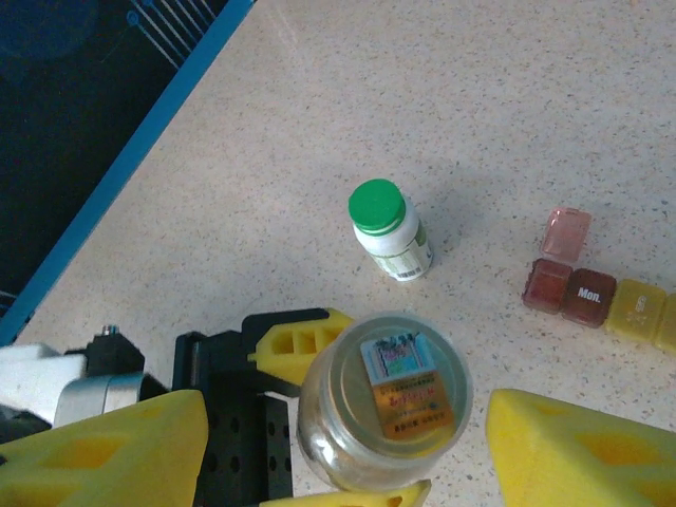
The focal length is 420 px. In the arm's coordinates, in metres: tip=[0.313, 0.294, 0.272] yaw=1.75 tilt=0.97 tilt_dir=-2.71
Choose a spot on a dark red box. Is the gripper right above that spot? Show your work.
Dark red box: at (587, 298)
Going straight down, the gripper lands at: (359, 415)
Offset right in the image ≈ 0.103 m
Offset up in the image ≈ 0.095 m
Image right, in the arm's axes = (cos(yaw), sin(yaw)) = (cos(1.75), sin(1.75)) = (-0.178, 0.984)
Image up, in the arm's axes = (-sin(yaw), cos(yaw)) = (-0.984, -0.178)
Move = offset right · image right + offset up · image up = 0.103 · (-0.178, 0.984) + 0.095 · (-0.984, -0.178) = (-0.112, 0.084) m
New position = tip + move = (0.313, 0.294) + (-0.112, 0.084) = (0.201, 0.378) m
Length of the move = √((-0.112)² + 0.084²) = 0.140 m
Lined up (within 0.02 m)? 0.140 ≥ 0.02, so no
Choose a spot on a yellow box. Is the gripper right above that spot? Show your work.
Yellow box: at (638, 308)
Going straight down, the gripper lands at: (359, 415)
Offset right in the image ≈ 0.131 m
Offset up in the image ≈ 0.083 m
Image right, in the arm's axes = (cos(yaw), sin(yaw)) = (cos(1.75), sin(1.75)) = (-0.178, 0.984)
Image up, in the arm's axes = (-sin(yaw), cos(yaw)) = (-0.984, -0.178)
Move = offset right · image right + offset up · image up = 0.131 · (-0.178, 0.984) + 0.083 · (-0.984, -0.178) = (-0.105, 0.114) m
New position = tip + move = (0.313, 0.294) + (-0.105, 0.114) = (0.208, 0.408) m
Length of the move = √((-0.105)² + 0.114²) = 0.155 m
Lined up (within 0.02 m)? 0.155 ≥ 0.02, so no
